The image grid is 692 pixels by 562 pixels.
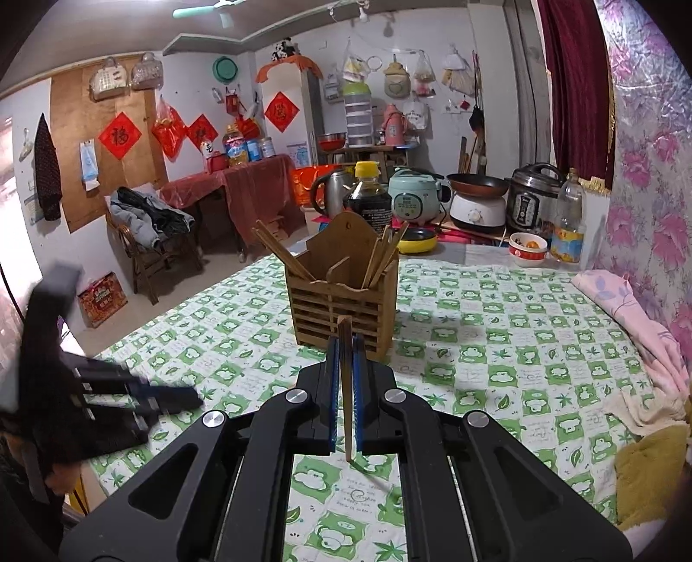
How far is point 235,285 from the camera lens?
633 mm

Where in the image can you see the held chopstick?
[346,389]

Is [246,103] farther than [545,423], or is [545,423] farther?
[246,103]

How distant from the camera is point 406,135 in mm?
2058

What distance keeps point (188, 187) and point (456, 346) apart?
205.2 cm

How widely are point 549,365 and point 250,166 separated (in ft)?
6.654

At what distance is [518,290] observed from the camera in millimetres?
505

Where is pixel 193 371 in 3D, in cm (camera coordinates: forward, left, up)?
(34.5, 23.6, -14.6)

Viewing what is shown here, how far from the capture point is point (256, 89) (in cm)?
248.3

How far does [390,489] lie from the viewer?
7.52 inches

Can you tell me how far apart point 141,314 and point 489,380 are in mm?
2069

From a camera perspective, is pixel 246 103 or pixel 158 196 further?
pixel 246 103

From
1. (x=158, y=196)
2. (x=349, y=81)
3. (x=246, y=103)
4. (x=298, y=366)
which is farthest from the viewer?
(x=246, y=103)

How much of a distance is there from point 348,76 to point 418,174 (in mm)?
1931

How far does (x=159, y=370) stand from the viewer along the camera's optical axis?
336mm

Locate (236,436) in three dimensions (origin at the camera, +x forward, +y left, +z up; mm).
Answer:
(62, 32, -46)

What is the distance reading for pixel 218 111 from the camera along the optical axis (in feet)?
7.615

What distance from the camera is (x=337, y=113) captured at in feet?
7.721
